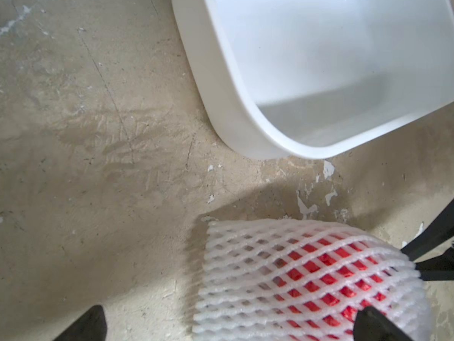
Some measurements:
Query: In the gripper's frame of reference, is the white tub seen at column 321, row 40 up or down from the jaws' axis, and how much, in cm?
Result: 8.7 centimeters up
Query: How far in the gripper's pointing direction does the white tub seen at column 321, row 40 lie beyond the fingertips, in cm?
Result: about 20.4 centimeters
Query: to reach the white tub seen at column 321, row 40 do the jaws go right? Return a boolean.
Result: true
